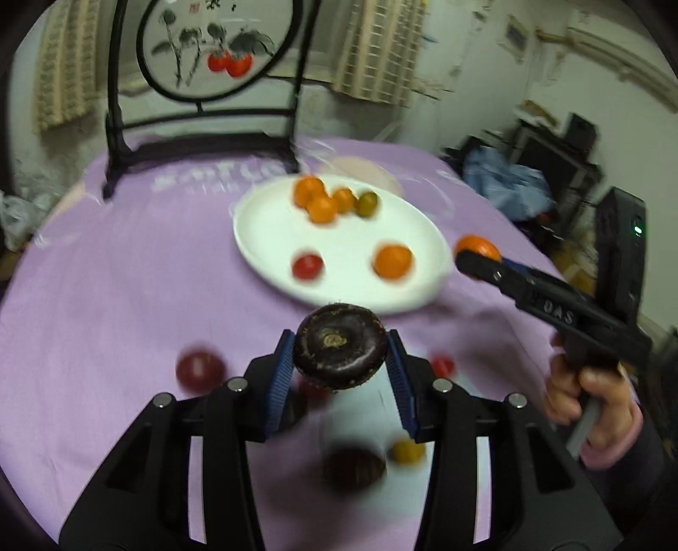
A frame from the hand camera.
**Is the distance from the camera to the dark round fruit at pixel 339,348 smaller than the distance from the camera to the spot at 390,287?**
yep

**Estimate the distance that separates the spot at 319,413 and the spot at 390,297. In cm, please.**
13.3

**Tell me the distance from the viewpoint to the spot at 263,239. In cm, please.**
27.9

